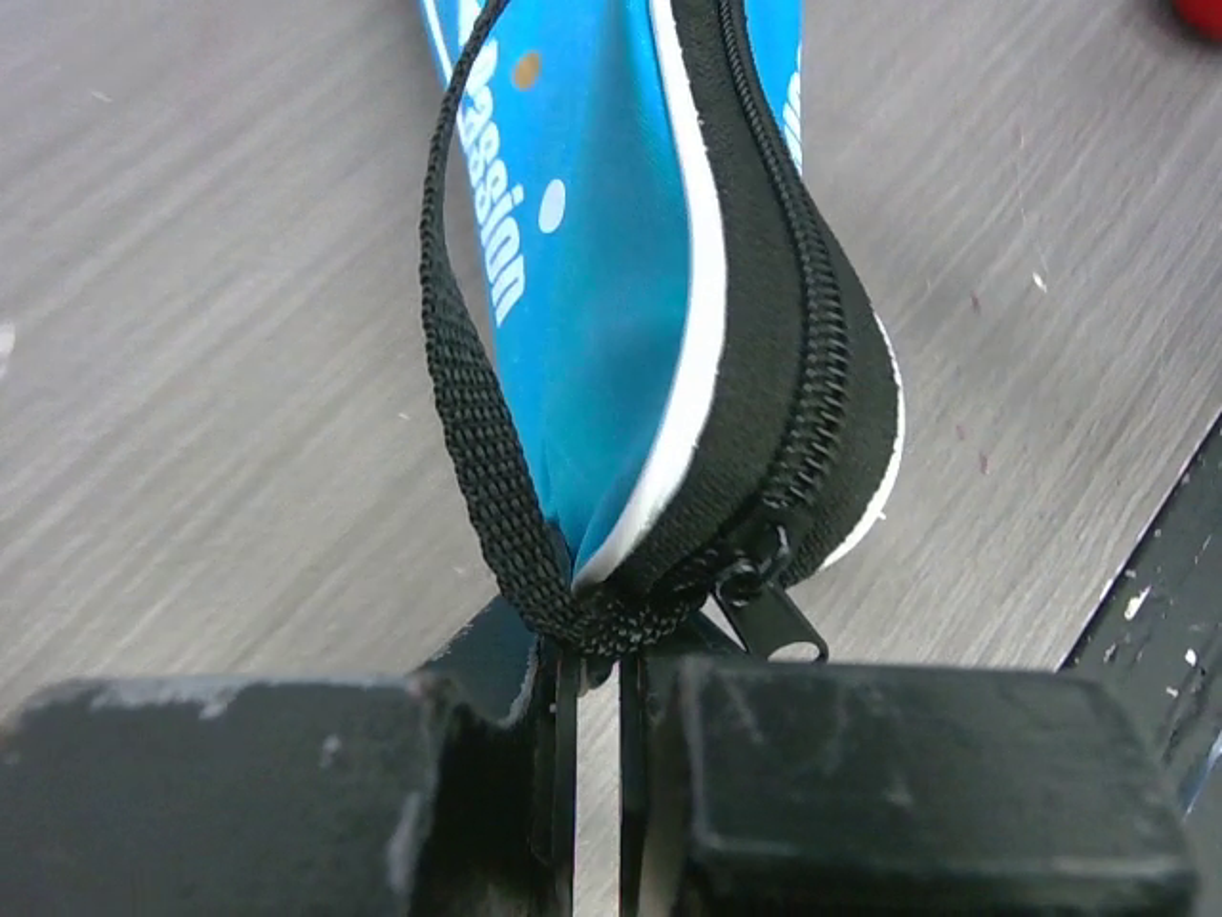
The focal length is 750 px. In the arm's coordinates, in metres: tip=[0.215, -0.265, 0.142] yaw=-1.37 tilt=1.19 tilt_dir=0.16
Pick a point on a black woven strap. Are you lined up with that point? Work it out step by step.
Black woven strap: pixel (600, 625)
Spot straight below the gripper: (596, 554)
Error right in the picture ≈ -0.005 m
Error up in the picture ≈ -0.018 m
Picture right, in the arm's axes = (cos(yaw), sin(yaw)) = (cos(-1.37), sin(-1.37)) = (0.199, -0.980)
Picture up, in the arm's axes = (-sin(yaw), cos(yaw)) = (0.980, 0.199)
Move = error right × picture right + error up × picture up = -0.005 × (0.199, -0.980) + (-0.018) × (0.980, 0.199) = (-0.019, 0.001) m
New position = tip + move = (0.215, -0.265) + (-0.019, 0.001) = (0.196, -0.264) m
Distance to move = √((-0.019)² + 0.001²) = 0.019 m
Lined up (within 0.02 m)? 0.019 < 0.02, so yes
